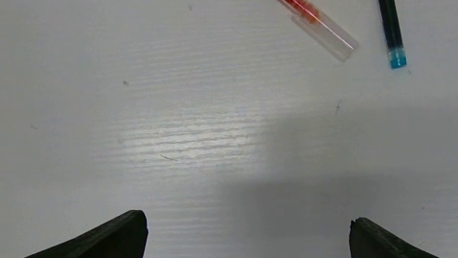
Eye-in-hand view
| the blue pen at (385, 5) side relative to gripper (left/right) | right |
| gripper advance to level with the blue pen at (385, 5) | 149 millimeters |
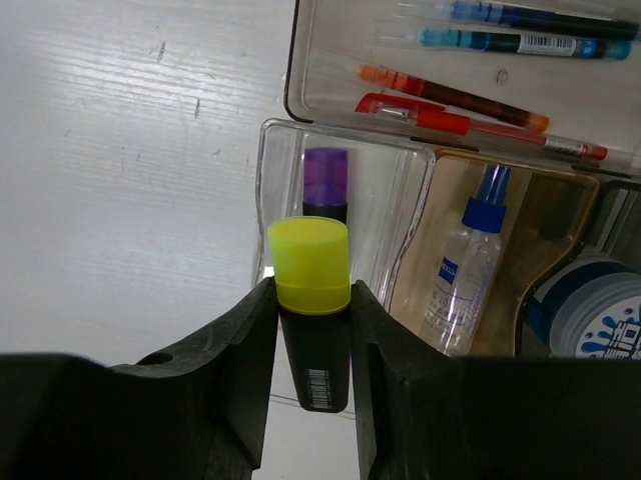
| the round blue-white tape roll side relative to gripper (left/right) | right |
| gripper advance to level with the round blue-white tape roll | 14 millimeters |
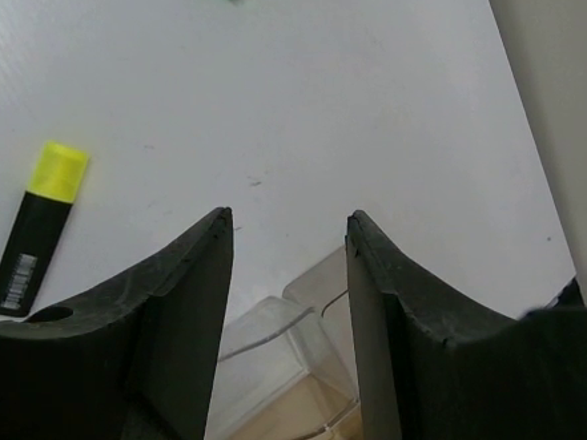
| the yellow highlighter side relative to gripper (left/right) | left |
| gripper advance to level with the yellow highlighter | 81 millimeters |
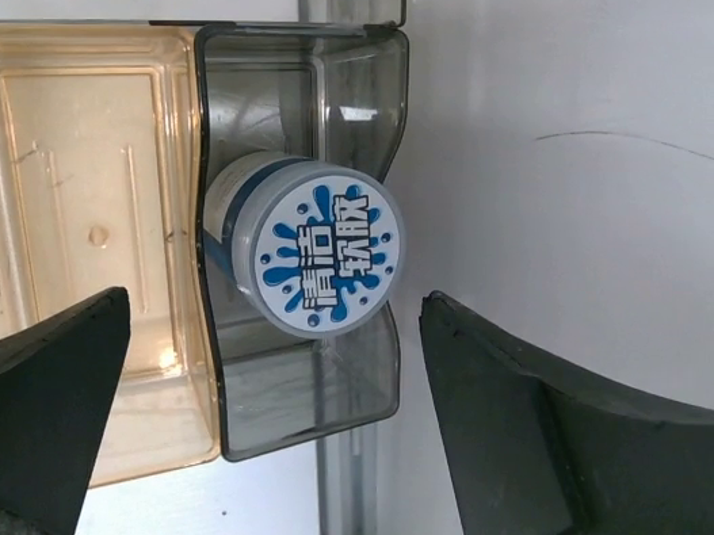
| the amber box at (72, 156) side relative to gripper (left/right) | left |
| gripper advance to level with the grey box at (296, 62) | 134 millimeters |
